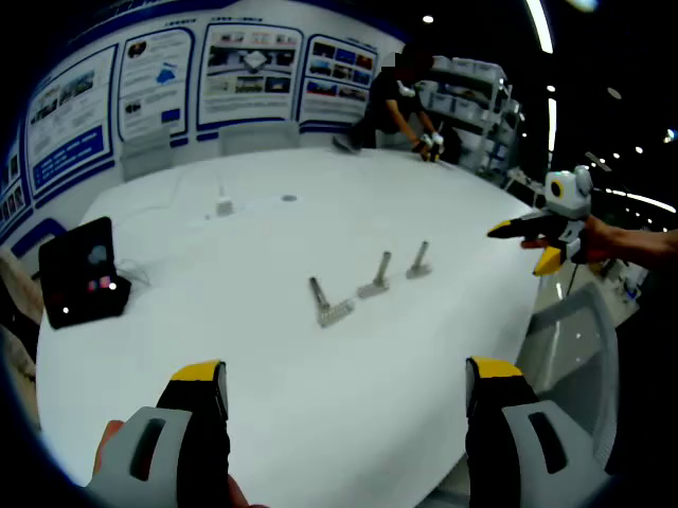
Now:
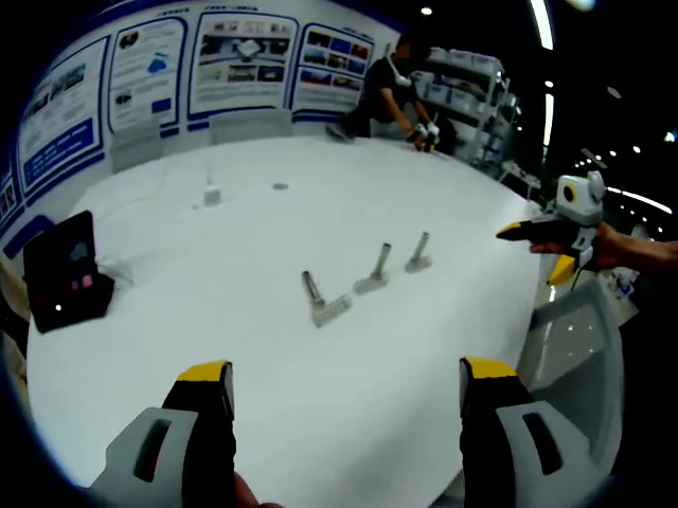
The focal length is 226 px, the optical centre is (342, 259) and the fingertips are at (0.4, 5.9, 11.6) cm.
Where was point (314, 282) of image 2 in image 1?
[320, 287]
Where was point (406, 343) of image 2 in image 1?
[405, 344]
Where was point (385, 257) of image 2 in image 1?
[385, 265]
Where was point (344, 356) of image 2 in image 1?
[347, 355]
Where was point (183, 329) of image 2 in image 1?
[194, 330]
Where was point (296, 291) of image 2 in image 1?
[302, 296]
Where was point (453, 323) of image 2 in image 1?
[452, 325]
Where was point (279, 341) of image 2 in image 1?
[286, 341]
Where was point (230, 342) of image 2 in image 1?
[238, 343]
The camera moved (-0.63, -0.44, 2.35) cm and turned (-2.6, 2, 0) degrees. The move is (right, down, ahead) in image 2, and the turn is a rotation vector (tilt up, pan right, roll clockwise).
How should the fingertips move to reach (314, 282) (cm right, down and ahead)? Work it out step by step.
Same point in image 1: (320, 287)
Lens distortion: small
With the camera's turn undone = (320, 287) rotated by (2.6, -2, 0) degrees = (312, 277)
Parallax in y = 277 − 282 = -5 px, too small to triangulate
Depth ≈ 30.1 cm
Right of the camera = (x − centre x) × depth ÷ focal length = (314 − 342) × 30.1 ÷ 226 = -3.7 cm
Down from the camera = (y − centre y) × depth ÷ focal length = (282 − 259) × 30.1 ÷ 226 = 3.1 cm
Offset = (right, down, depth) − fingertips = (-3.7, 3.1, 30.1) − (0.4, 5.9, 11.6) = (-4.1, -2.8, 18.5) cm
Is that point where the fingertips would close? no
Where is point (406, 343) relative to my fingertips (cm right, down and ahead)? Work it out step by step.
Same point in image 1: (405, 344)
Lens distortion: small
With the camera's turn undone = (405, 344) rotated by (2.6, -2, 0) degrees = (396, 332)
Parallax in y = 332 − 343 = -11 px
Pixels from centre = 332 − 259 = 73 px
Depth = (focal length × move down − pixels from centre × move ahead) ÷ parallax = (226 × (-0.44) − 73 × 2.35) ÷ (-11) = (-99.44 − 171.55) ÷ (-11) = -270.99 ÷ (-11) = 24.6 cm
Right of the camera ≈ 7.5 cm
Down from the camera ≈ 9.9 cm
Offset = (right, down, depth) − fingertips = (7.5, 9.9, 24.6) − (0.4, 5.9, 11.6) = (7.1, 4.0, 13.0) cm
Is that point where the fingertips would close? no
